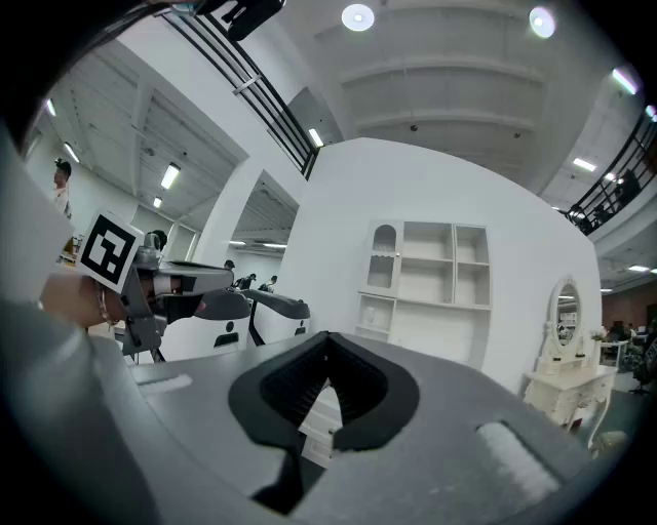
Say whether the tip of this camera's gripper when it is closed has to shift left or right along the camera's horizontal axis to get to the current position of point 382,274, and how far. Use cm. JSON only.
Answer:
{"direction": "right", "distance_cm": 40.4}

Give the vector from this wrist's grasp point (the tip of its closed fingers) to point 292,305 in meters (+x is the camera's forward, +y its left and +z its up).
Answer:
(0.993, 0.261, -0.296)

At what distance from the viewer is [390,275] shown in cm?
107.1

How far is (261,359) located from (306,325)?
1.270 meters

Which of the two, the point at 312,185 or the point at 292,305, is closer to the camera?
the point at 292,305

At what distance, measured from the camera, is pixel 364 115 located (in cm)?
307.6

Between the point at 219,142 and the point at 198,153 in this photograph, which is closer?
the point at 219,142

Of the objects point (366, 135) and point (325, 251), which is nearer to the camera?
point (325, 251)

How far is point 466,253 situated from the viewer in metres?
1.051

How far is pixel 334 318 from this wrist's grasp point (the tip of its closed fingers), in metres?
1.382

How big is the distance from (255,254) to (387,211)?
5358 millimetres

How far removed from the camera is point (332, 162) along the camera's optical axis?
6.978 ft

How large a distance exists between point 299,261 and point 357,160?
5.205ft

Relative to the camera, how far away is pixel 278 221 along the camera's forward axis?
3306 millimetres

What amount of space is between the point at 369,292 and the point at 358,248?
53.1 centimetres

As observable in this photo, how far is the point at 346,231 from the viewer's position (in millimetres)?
1625

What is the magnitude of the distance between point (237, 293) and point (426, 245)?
1.453 meters

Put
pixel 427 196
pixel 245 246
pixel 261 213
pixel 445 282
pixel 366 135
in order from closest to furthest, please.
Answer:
1. pixel 445 282
2. pixel 427 196
3. pixel 261 213
4. pixel 366 135
5. pixel 245 246

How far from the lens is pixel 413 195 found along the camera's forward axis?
1.415 metres

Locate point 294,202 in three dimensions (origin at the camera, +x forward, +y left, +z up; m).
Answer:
(2.069, 0.478, 0.776)

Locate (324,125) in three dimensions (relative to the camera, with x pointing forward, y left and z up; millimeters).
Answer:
(3501, 93, 3652)

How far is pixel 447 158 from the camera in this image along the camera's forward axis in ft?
4.488

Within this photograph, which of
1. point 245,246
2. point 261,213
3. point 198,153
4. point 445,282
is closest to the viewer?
point 445,282

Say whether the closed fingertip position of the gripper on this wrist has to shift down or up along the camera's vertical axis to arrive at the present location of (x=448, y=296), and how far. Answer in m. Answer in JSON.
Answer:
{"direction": "down", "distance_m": 0.229}

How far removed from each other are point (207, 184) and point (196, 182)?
0.291 metres

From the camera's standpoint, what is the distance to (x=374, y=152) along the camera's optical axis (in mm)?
1840

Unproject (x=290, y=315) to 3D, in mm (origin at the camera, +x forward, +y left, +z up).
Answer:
(1046, 272, -409)
